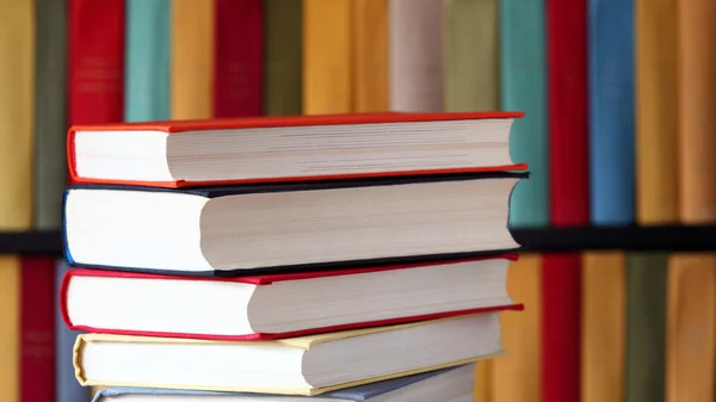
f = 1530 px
how far away is the cream colored book near (285, 356) from the camera in this shot
Measure in inches. 32.0
How far does the camera sit from the red hardcover book near (282, 301)? Measure in inches. 32.0
how long is the thing, the cream colored book near (285, 356)
Measure in inches. 9.1
